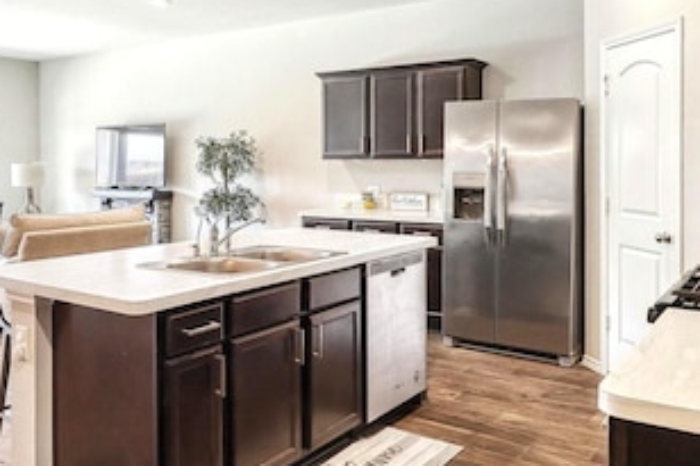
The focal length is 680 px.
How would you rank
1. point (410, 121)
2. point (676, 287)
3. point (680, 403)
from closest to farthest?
point (680, 403) → point (676, 287) → point (410, 121)

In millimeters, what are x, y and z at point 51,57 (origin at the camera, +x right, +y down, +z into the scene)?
(-4015, -2352, 8767)

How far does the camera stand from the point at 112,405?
2.39 metres

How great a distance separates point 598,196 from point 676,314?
110 inches

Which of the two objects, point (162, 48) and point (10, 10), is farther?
point (162, 48)

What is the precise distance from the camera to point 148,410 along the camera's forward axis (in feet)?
7.50

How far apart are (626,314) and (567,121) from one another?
1271mm

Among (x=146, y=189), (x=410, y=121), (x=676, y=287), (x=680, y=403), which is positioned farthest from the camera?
(x=146, y=189)

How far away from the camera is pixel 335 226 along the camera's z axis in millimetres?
5876

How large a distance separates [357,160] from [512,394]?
2832mm

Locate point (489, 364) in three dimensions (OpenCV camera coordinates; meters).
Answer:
(0.92, 0.87, 4.71)

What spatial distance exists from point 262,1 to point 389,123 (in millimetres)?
1527

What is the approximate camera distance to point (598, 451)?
10.9ft

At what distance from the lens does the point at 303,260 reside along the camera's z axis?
3.13 m

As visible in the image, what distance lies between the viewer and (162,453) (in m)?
2.31

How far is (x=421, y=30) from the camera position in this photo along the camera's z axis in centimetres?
587

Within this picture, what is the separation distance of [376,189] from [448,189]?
1263 millimetres

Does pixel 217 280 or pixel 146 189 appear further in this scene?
pixel 146 189

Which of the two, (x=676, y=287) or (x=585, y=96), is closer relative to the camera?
(x=676, y=287)

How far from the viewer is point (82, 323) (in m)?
2.45

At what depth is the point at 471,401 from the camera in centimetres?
400

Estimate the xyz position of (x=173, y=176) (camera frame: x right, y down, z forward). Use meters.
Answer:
(-2.03, -0.66, 7.67)

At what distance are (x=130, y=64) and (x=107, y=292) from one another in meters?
6.40
